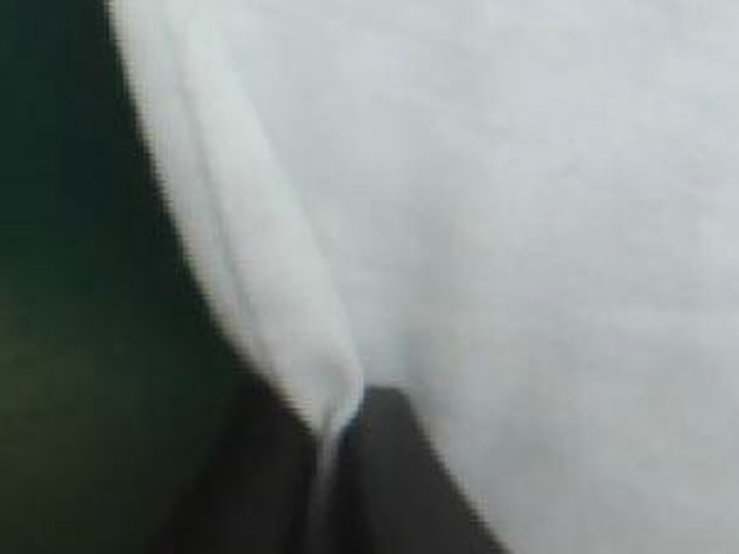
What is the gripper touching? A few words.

A fold of white fabric

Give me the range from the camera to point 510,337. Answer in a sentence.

That's 4.5 in.

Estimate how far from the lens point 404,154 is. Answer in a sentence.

It's about 4.4 in away.

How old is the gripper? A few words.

Can't tell from the photo

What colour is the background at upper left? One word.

Green

